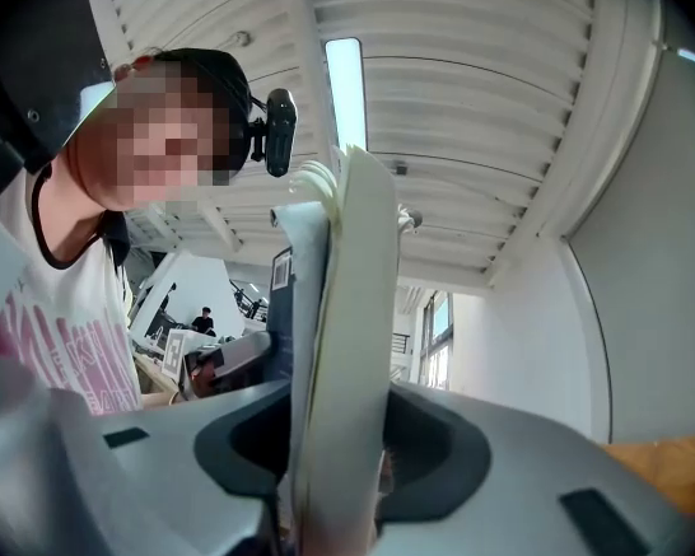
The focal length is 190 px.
From where the picture was taken, the spot at pixel x=463, y=140 is about 122 cm away.
The spot at pixel x=402, y=369 lies at a distance from the spot at pixel x=392, y=154 of about 483 cm.
From where the picture was taken, the spot at pixel x=302, y=132 is about 145 cm away.
From the spot at pixel x=486, y=294 to the spot at pixel x=302, y=132 it is 278 cm.
The spot at pixel x=415, y=238 has a depth from the camera of 217 cm.
The depth of the spot at pixel x=402, y=369 is 466 cm.
